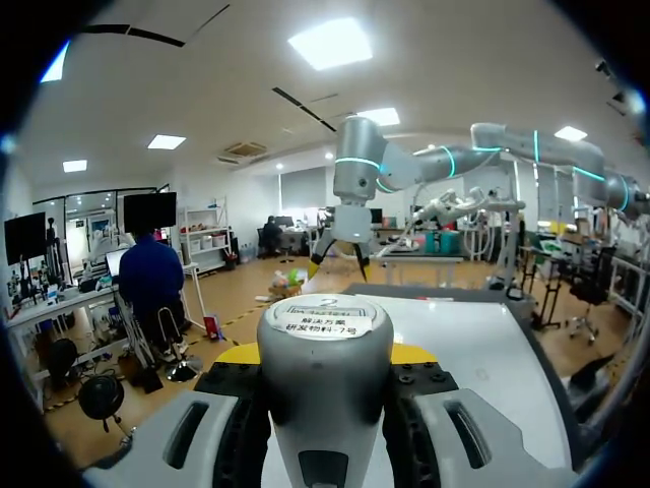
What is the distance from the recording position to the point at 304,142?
156.06 inches

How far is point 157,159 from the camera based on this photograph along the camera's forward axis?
295.7 centimetres

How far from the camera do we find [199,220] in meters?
4.17

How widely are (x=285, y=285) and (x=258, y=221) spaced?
3.36 m

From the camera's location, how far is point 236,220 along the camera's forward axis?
4.97 m

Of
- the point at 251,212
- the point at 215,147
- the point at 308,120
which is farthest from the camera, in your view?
the point at 251,212

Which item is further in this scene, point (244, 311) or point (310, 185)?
point (310, 185)

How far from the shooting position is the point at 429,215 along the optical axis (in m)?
1.64

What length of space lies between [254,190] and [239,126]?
8.741ft

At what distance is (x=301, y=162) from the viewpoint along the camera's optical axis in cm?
488.6

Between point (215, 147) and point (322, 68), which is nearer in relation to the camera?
point (322, 68)

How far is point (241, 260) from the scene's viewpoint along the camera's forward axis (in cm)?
509.5

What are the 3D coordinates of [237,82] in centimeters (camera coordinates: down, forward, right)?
(-183.2, 162.4, -100.9)

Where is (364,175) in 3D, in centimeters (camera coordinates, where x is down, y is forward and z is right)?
(-15.8, 42.0, 7.0)

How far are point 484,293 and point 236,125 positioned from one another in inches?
140.50

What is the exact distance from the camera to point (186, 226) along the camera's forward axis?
362.1 cm

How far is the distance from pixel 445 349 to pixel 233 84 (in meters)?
2.73

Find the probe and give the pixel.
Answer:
[325, 356]
